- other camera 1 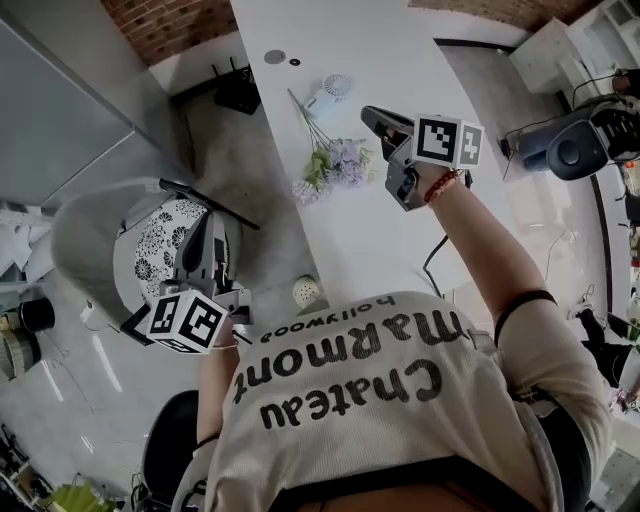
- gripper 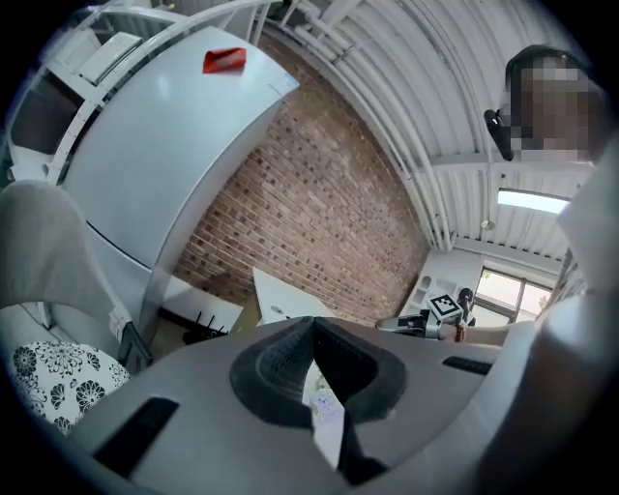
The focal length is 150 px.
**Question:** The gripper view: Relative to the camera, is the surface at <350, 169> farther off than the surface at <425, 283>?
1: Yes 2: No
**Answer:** 2: No

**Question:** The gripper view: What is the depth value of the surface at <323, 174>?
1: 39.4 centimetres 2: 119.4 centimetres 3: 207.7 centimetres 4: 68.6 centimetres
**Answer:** 2: 119.4 centimetres

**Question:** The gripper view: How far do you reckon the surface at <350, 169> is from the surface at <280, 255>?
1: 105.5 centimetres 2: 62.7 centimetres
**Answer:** 1: 105.5 centimetres

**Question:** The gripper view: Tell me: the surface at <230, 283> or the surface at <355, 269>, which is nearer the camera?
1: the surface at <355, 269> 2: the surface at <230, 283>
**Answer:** 2: the surface at <230, 283>

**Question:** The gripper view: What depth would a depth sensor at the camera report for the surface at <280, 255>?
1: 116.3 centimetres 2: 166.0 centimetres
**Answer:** 1: 116.3 centimetres

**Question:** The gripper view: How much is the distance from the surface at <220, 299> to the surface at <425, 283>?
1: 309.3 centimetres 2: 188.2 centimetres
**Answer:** 1: 309.3 centimetres

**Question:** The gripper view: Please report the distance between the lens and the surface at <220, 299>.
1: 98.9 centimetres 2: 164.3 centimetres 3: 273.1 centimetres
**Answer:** 1: 98.9 centimetres

